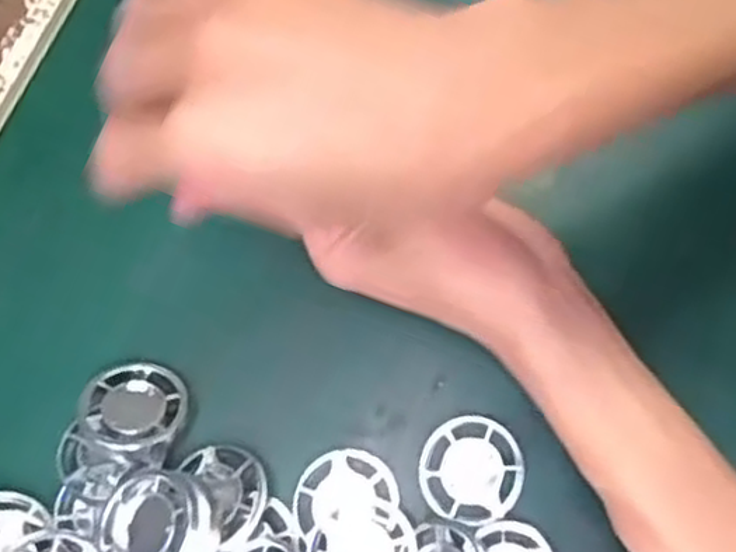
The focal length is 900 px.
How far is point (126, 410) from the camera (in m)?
0.352
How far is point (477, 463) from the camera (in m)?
0.349
